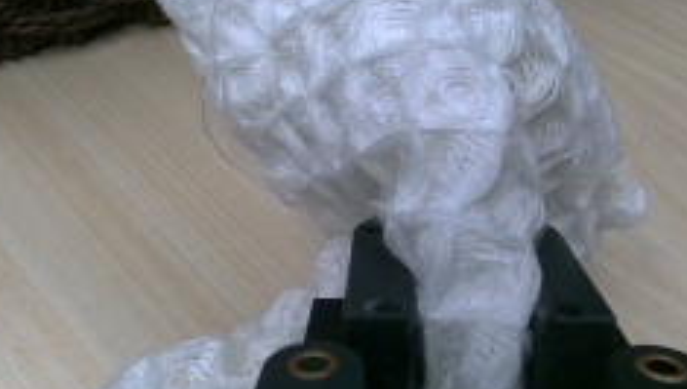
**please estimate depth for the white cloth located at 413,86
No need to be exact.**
9 cm

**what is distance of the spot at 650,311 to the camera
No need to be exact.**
16 cm

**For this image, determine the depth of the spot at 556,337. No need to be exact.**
7 cm

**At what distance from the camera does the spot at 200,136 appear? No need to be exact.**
20 cm

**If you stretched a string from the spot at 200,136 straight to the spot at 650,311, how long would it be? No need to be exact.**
14 cm

